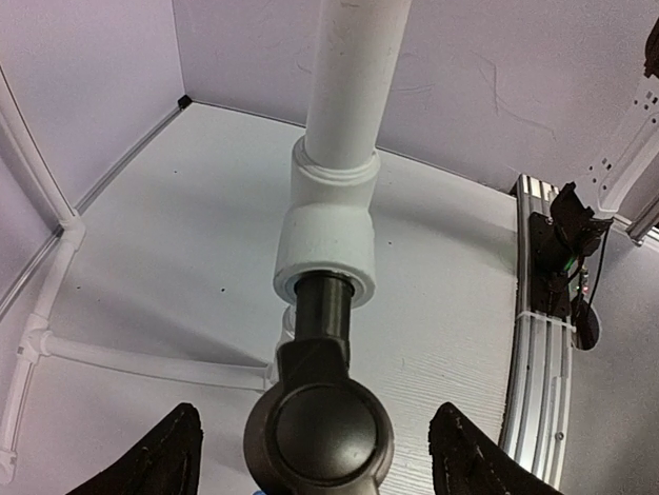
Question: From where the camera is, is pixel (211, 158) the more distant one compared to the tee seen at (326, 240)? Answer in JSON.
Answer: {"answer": true}

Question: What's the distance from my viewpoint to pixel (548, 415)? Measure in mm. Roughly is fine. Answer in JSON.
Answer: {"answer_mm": 369}

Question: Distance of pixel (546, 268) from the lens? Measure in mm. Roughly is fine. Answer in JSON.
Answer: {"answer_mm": 490}

